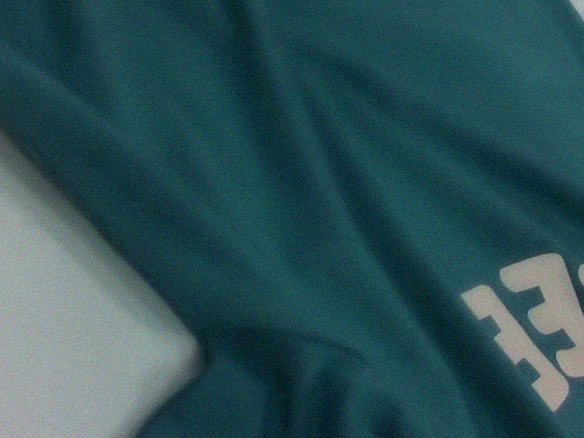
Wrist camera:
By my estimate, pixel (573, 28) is 59.8 cm from the camera.
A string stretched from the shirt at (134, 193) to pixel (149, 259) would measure 2.3 cm.
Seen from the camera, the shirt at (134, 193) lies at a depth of 26.2 cm.
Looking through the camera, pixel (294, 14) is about 39.3 cm away.
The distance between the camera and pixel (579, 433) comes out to 33.7 cm.
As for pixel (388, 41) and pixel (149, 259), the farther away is pixel (388, 41).
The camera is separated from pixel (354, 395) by 24.8 cm.
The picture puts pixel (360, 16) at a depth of 43.1 cm.
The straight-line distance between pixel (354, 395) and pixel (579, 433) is 13.0 cm.
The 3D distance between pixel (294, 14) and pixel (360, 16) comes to 5.1 cm.
